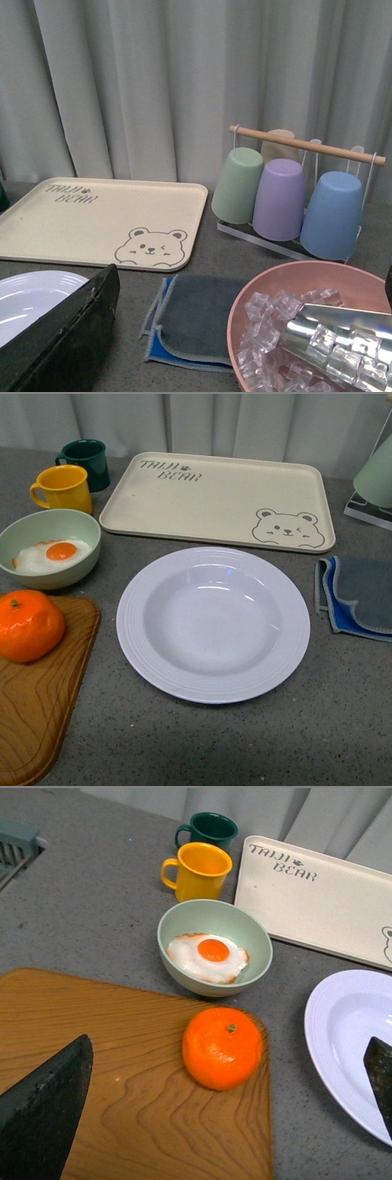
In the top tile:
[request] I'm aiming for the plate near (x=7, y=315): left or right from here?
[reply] left
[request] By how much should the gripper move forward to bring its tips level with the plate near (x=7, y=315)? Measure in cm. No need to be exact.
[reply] 21
